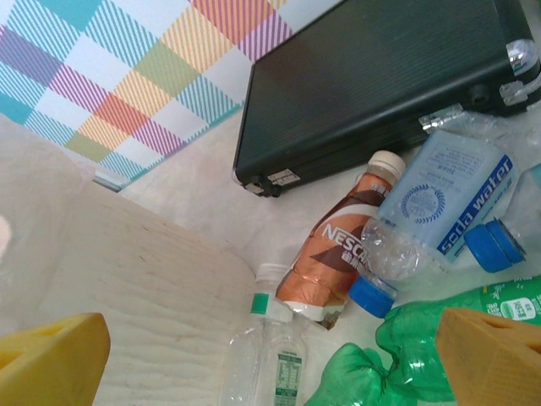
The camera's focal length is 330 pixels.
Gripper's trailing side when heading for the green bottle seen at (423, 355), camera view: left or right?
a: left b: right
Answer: a
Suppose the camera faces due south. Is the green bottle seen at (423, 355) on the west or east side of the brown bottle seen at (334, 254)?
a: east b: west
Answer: b
